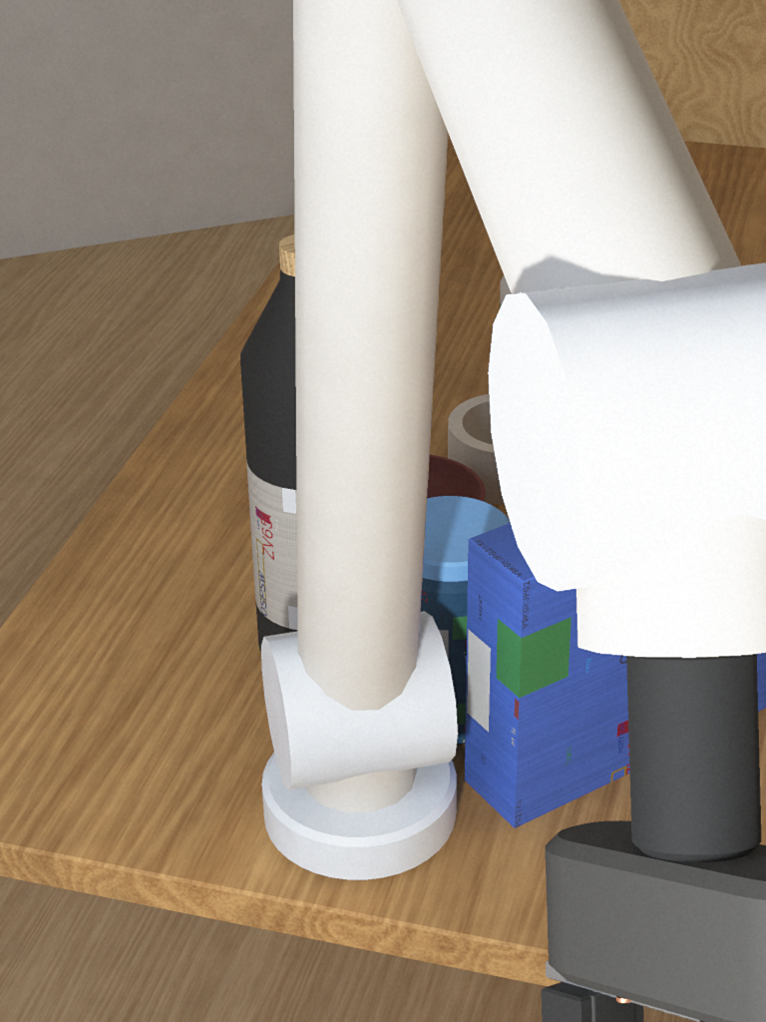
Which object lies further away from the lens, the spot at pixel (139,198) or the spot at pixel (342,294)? spot at pixel (139,198)
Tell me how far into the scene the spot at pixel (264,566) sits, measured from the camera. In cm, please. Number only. 123
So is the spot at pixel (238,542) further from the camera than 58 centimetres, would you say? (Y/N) Y.
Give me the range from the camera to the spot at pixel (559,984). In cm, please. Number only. 61
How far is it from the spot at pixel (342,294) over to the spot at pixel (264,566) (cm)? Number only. 41
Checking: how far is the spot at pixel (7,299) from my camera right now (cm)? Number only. 367
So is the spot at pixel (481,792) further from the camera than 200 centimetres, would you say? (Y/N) N.
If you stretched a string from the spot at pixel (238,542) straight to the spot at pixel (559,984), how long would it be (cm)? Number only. 83
